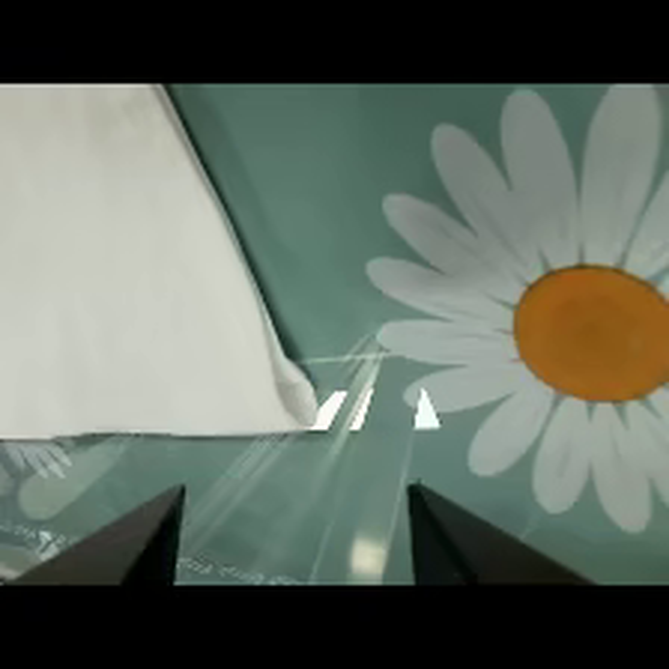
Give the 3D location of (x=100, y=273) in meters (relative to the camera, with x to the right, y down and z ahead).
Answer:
(-0.073, -0.038, 0.264)

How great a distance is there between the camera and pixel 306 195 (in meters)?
0.200

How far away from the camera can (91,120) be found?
0.223 metres

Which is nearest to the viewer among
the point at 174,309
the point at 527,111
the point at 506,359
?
the point at 527,111

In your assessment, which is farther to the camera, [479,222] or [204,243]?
[204,243]

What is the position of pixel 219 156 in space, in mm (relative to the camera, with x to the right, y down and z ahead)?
(-22, -66, 209)

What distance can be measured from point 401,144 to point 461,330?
56 millimetres

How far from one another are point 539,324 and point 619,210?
0.125 ft

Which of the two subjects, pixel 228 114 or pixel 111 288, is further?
pixel 111 288

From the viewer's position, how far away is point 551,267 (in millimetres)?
174

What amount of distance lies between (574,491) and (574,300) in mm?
69

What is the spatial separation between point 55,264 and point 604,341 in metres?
0.203

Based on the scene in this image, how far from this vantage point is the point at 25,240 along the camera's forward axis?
10.77 inches

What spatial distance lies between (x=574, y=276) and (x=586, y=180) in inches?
0.99

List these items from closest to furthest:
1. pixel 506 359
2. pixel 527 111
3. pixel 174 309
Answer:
1. pixel 527 111
2. pixel 506 359
3. pixel 174 309

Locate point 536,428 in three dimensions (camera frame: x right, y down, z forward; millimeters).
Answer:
(74, 17, 207)

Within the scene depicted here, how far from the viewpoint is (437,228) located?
184 millimetres

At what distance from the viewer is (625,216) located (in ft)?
0.515

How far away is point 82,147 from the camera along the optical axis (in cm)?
23.2

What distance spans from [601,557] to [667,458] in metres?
0.049

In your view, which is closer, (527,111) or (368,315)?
(527,111)

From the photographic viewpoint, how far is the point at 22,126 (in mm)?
239

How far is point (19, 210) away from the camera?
264mm
